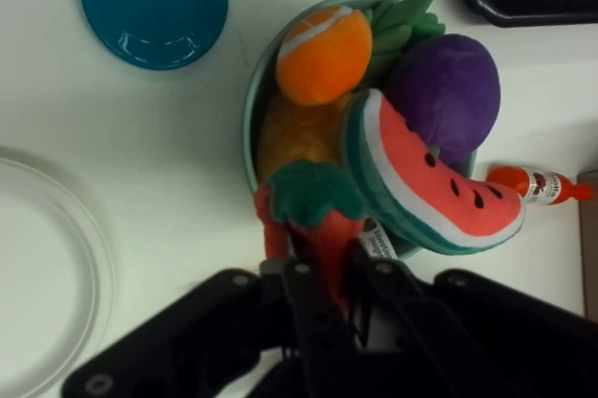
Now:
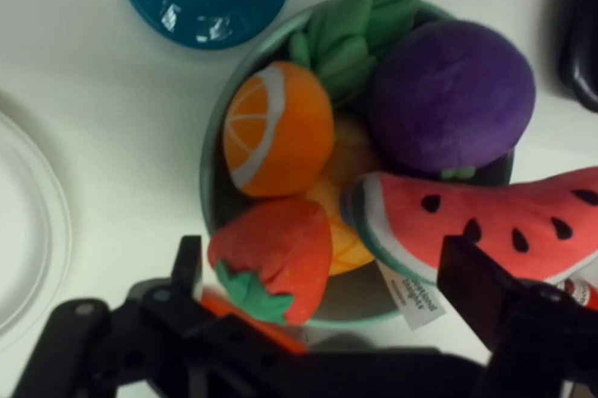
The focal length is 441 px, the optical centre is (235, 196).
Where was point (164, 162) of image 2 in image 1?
[170, 170]
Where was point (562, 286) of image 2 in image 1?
[534, 179]
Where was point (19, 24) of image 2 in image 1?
[23, 91]
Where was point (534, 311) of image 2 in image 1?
on the gripper
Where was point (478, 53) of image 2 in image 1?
moved
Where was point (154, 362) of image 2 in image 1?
on the gripper
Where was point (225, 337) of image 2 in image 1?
on the gripper
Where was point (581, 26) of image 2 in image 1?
out of view
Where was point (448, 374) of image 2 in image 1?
on the gripper
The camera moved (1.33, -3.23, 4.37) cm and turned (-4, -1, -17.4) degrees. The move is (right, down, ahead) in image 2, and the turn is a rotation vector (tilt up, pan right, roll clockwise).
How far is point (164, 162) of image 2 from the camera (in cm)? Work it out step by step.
Match in image 1: (170, 170)
Lens distortion: small
With the camera's turn undone = (170, 170) rotated by (4, 1, 17.4) degrees = (193, 122)
Disparity in y = 122 - 162 = -40 px
Pixels from centre = 122 - 196 = -74 px
Depth = (focal length * move down - pixels from centre * move ahead) / disparity = (441 * (-3.23) - (-74) * 4.37) / (-40) = (-1424.43 - (-323.38)) / (-40) = -1101.05 / (-40) = 27.5 cm
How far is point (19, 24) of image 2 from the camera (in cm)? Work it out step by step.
Match in image 1: (23, 91)
Lens distortion: small
With the camera's turn undone = (23, 91) rotated by (4, 1, 17.4) degrees = (74, 0)
Disparity in x = 74 - 19 = 55 px
Pixels from centre = 74 - 235 = -161 px
Depth = (focal length * move right - pixels from centre * move ahead) / disparity = (441 * 1.33 - (-161) * 4.37) / 55 = (586.53 - (-703.57)) / 55 = 1290.1 / 55 = 23.5 cm
